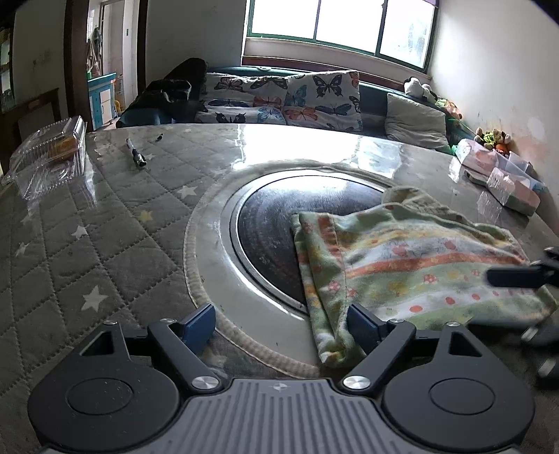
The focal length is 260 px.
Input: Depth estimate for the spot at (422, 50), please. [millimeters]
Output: ~2050 mm
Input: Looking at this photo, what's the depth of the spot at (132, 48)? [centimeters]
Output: ~262.0 cm
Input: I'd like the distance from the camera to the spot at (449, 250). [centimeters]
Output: ~21.7 cm
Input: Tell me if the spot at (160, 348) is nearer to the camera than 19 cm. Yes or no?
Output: Yes
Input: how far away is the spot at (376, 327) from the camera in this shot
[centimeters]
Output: ~11.3 cm
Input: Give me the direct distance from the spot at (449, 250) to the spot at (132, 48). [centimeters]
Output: ~460.5 cm
